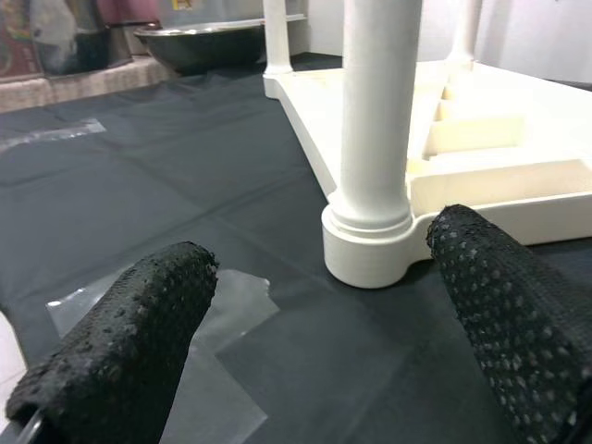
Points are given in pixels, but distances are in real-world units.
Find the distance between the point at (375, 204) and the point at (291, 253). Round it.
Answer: approx. 0.08 m
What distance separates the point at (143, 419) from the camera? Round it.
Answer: approx. 0.06 m
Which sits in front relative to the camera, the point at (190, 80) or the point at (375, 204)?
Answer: the point at (375, 204)
